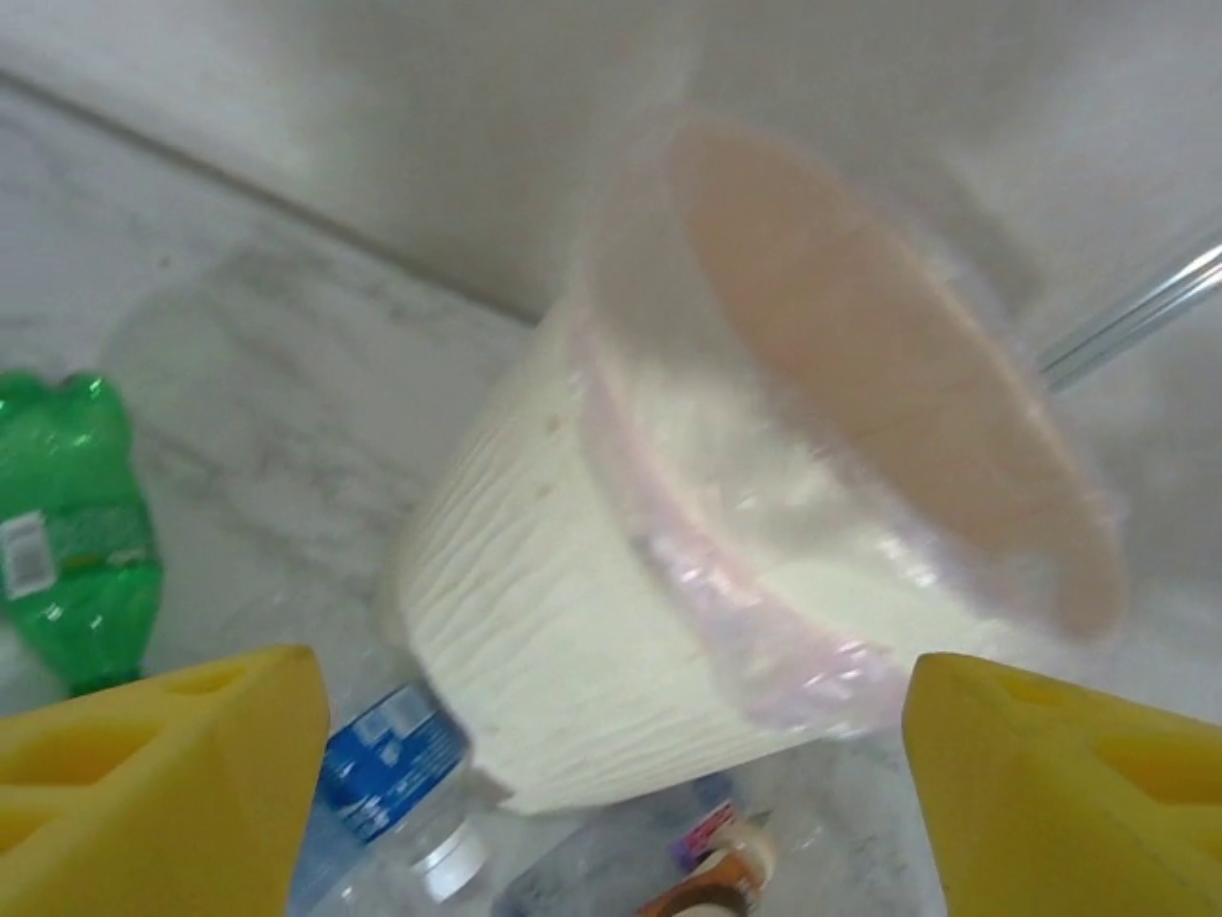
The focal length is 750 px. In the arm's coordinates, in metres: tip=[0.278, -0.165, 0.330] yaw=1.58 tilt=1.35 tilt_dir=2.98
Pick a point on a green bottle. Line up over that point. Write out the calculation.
Green bottle: pixel (79, 553)
Where the gripper would land: below the picture
Offset right in the picture ≈ -0.085 m
Offset up in the picture ≈ 0.133 m
Picture right, in the arm's axes = (cos(yaw), sin(yaw)) = (cos(1.58), sin(1.58)) = (-0.009, 1.000)
Picture up, in the arm's axes = (-sin(yaw), cos(yaw)) = (-1.000, -0.009)
Move = offset right · picture right + offset up · picture up = -0.085 · (-0.009, 1.000) + 0.133 · (-1.000, -0.009) = (-0.132, -0.086) m
New position = tip + move = (0.278, -0.165) + (-0.132, -0.086) = (0.146, -0.251) m
Length of the move = √((-0.132)² + (-0.086)²) = 0.158 m
Lined up before the move (within 0.02 m)? 0.158 ≥ 0.02, so no
